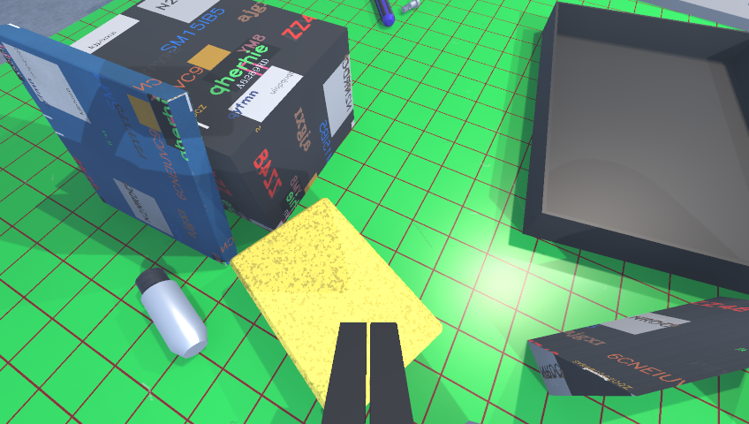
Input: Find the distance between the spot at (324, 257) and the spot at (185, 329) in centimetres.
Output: 7.7
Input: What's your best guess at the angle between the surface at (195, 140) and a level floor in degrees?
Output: 90
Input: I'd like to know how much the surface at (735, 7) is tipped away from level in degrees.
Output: 0
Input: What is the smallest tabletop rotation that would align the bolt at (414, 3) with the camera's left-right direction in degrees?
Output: 45
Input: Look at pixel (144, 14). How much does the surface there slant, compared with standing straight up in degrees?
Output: 90
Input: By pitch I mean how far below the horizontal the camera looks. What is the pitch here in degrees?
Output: 60
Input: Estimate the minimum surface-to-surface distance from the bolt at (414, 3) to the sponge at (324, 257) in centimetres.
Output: 24.7
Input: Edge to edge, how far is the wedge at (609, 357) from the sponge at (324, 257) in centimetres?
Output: 5.1
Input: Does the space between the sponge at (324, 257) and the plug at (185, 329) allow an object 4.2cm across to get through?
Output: no
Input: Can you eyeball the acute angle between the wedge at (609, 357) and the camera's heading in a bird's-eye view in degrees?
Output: 79
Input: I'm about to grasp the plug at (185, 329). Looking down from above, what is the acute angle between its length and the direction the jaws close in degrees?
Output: 46
